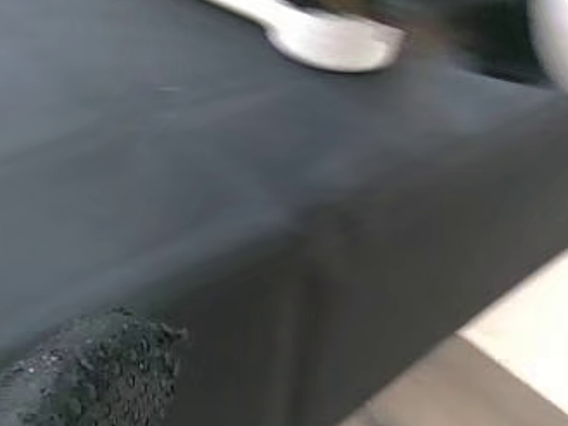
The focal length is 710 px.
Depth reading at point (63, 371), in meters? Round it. 0.07
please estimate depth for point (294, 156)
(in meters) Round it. 0.28
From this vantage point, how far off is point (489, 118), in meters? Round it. 0.33
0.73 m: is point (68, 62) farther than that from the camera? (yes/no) no
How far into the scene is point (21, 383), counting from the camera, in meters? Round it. 0.07
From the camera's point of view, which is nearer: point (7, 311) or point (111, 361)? point (111, 361)
